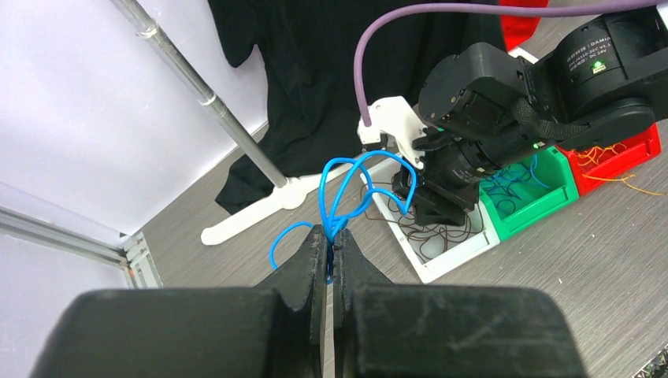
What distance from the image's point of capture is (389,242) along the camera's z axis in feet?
1.783

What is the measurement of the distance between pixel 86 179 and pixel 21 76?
198 millimetres

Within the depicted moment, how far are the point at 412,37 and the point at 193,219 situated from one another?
0.535 m

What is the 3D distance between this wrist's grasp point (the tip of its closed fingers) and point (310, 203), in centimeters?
47.4

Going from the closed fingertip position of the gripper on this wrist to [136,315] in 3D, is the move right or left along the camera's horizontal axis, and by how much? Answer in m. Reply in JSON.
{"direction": "left", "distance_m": 0.017}

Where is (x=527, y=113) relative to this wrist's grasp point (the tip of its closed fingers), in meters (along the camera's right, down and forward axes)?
(0.144, -0.074, 0.097)

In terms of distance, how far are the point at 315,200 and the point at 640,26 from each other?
1.583 ft

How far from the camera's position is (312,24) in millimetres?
493

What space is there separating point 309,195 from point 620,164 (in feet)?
1.527

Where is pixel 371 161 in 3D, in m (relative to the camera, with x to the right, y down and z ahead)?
(0.067, -0.053, 0.611)

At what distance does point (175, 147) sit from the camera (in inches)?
26.78

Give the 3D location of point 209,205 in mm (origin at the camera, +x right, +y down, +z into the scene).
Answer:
(-254, 30, 697)

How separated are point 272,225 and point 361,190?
176 mm

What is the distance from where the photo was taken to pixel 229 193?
0.670 metres

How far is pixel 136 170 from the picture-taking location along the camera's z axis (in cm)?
66.4

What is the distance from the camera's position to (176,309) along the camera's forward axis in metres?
0.033

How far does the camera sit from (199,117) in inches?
26.32

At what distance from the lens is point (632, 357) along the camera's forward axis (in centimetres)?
39.0

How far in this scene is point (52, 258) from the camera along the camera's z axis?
1.976 ft

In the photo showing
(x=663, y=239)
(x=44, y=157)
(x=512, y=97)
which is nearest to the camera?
(x=512, y=97)

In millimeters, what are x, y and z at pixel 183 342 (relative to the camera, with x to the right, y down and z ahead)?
(-14, 14, 31)

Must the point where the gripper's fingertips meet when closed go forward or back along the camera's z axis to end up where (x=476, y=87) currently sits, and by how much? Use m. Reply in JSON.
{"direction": "forward", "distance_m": 0.089}

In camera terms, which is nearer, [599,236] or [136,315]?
[136,315]

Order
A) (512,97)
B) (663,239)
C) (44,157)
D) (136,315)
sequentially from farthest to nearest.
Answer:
1. (44,157)
2. (663,239)
3. (512,97)
4. (136,315)

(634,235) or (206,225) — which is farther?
(206,225)

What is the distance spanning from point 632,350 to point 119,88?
80.4 cm

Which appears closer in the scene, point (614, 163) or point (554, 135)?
point (554, 135)
